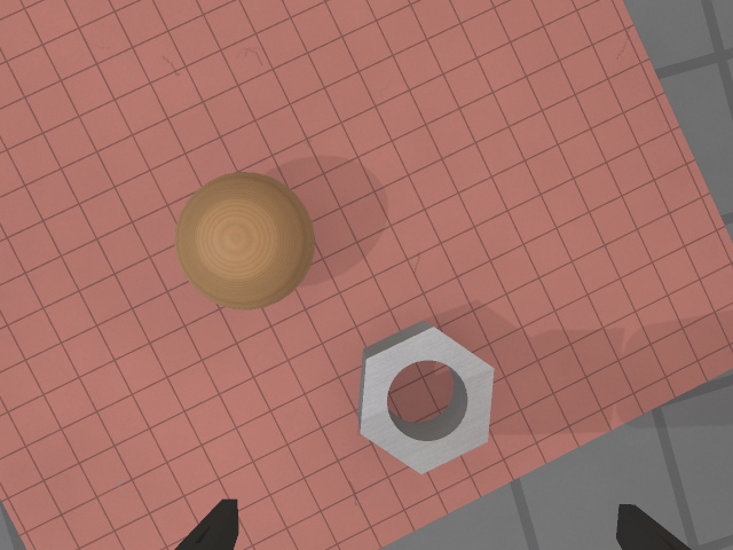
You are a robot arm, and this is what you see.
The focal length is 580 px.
### For my depth test, please say which of pixel <373, 350> and the ball at <244, 241> is the farther object.
pixel <373, 350>

### From this vantage point, how far off is the nut at <435, 432> in cm? Just the number.
18.1

### Can you measure the ball at <244, 241> to the nut at <435, 432> in cm? Just the number.
8.4

